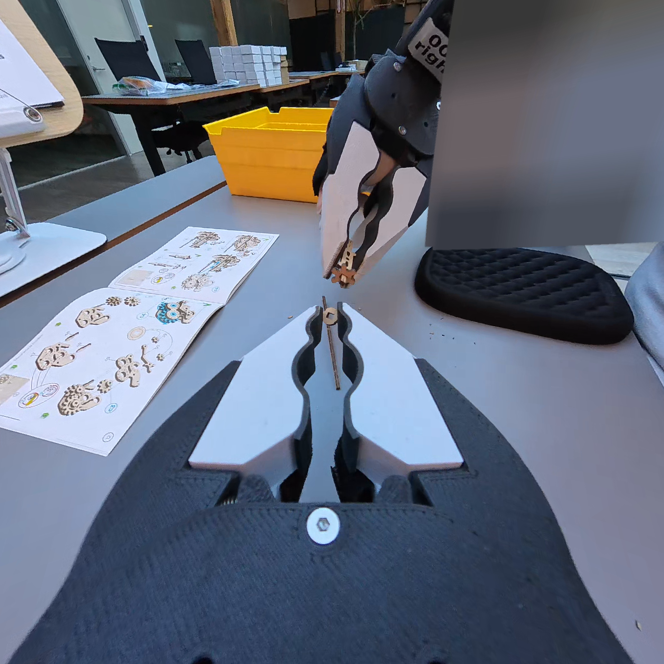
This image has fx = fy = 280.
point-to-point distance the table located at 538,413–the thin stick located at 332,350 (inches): 6
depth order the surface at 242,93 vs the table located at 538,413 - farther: surface at 242,93
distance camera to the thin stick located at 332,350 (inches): 9
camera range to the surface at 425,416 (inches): 3
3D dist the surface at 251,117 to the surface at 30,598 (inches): 26
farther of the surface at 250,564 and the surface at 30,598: surface at 30,598
